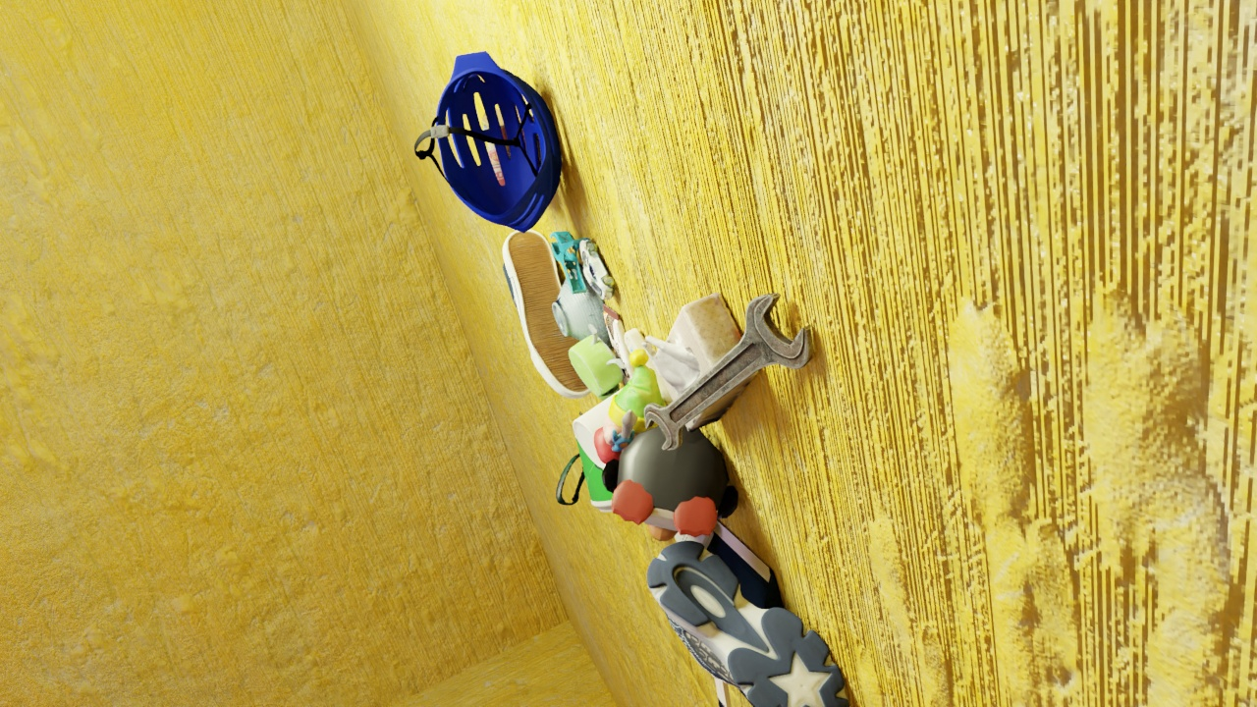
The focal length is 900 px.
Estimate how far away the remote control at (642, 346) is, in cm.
115.4
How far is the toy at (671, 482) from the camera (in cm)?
109.3
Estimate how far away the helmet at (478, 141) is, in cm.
112.1
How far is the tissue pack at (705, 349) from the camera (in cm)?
92.6
